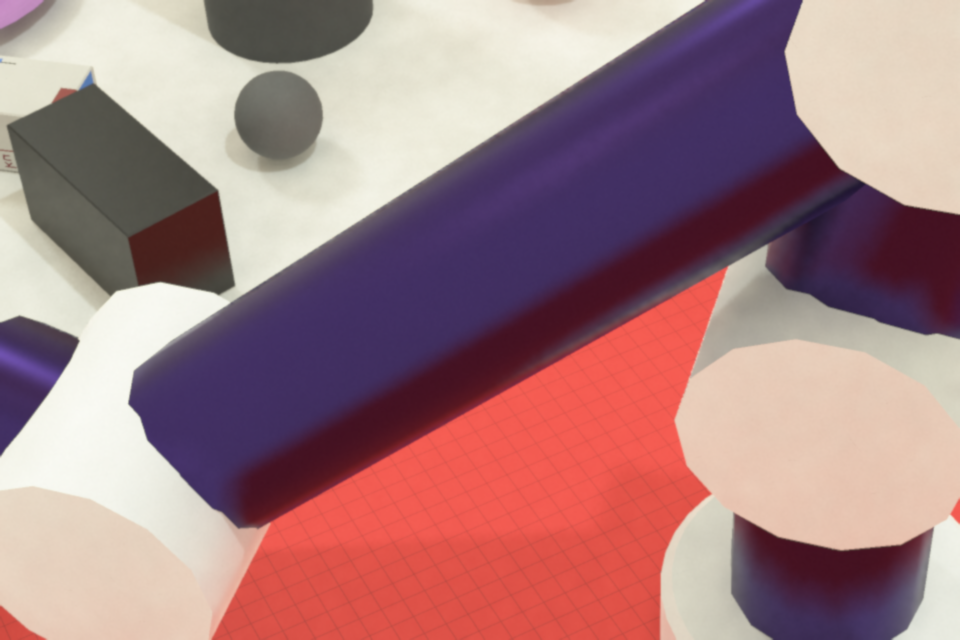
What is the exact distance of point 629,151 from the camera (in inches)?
23.45

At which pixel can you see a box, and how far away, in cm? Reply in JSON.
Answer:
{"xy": [119, 197], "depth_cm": 91.1}

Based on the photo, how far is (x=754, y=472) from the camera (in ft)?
2.194

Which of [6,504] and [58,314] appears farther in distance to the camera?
[58,314]

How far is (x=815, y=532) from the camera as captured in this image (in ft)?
2.227

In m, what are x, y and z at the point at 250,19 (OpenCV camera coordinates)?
(-0.116, -0.152, 1.059)

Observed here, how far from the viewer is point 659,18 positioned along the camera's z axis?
108.7cm

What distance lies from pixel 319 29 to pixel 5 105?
0.166 meters

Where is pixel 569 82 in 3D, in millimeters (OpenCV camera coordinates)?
(45, -119, 1051)

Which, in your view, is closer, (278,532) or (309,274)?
(309,274)

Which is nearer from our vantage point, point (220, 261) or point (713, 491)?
point (713, 491)

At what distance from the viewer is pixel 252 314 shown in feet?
2.216

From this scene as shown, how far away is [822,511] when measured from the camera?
2.202 feet

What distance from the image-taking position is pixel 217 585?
2.276 feet

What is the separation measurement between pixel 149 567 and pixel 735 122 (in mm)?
248

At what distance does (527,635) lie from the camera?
0.802 metres

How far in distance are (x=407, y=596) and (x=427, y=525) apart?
0.037 metres

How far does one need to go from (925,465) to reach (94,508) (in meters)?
0.262
